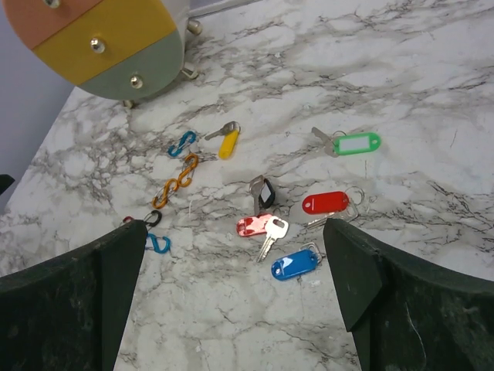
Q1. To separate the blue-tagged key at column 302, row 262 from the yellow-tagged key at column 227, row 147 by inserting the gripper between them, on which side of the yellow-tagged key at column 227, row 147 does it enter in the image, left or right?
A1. right

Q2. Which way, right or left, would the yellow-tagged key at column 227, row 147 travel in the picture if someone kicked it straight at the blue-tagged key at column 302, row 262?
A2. right

